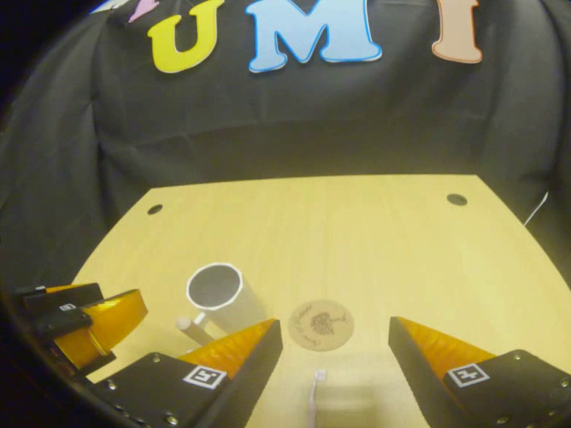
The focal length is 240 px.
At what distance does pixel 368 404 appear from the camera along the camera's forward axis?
16.4 centimetres

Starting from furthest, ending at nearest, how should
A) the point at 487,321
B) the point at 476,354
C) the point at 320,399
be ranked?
the point at 487,321
the point at 320,399
the point at 476,354

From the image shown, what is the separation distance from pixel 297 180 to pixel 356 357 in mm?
563

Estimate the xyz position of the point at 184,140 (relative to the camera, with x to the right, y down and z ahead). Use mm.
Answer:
(-356, -285, 748)

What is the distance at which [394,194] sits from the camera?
1.791 ft

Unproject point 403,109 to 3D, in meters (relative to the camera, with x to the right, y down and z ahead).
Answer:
(0.280, -0.308, 0.509)

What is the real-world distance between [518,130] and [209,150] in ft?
3.07

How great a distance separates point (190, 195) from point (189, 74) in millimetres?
450

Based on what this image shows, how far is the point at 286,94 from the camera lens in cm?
56.8

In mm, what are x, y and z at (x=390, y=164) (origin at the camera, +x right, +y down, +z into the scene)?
(287, -163, 620)

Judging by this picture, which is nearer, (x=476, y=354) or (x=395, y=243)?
(x=476, y=354)

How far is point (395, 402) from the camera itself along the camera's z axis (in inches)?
6.20

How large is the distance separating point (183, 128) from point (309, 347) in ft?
2.58

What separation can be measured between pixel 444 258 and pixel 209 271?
365mm

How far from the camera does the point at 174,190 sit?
0.84 m

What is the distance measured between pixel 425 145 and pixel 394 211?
10.19 inches

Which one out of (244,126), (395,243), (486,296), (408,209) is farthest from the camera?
(244,126)

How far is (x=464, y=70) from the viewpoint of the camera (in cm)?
38.1

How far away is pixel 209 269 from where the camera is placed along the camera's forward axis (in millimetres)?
260

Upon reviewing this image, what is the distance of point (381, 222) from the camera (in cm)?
45.8

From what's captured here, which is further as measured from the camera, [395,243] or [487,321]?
[395,243]

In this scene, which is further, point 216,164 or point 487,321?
point 216,164

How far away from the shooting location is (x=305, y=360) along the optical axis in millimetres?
231
